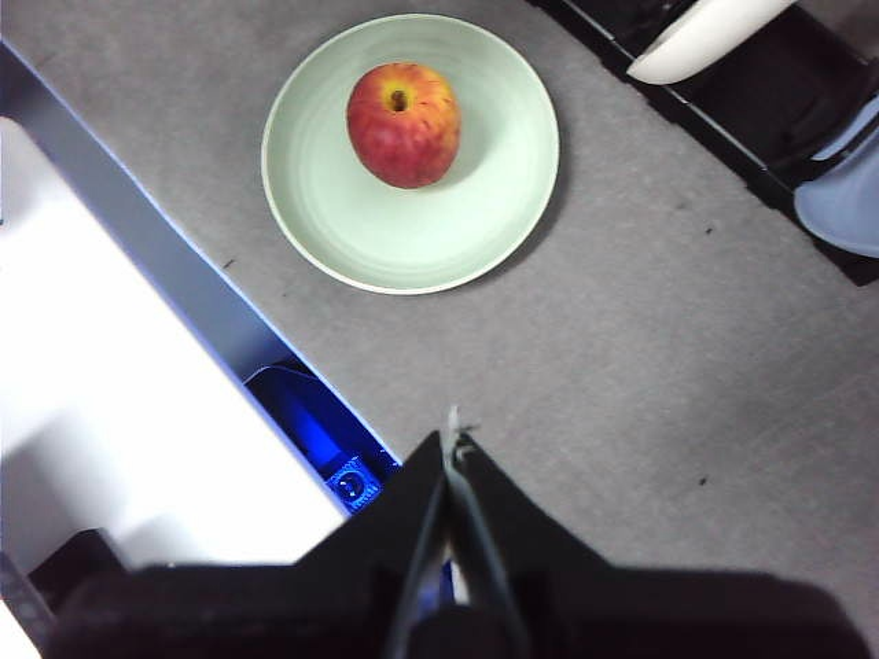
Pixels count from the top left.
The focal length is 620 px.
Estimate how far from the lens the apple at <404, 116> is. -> 367 millimeters
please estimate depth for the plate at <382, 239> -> 428 millimeters
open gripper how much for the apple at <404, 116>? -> 68 millimeters
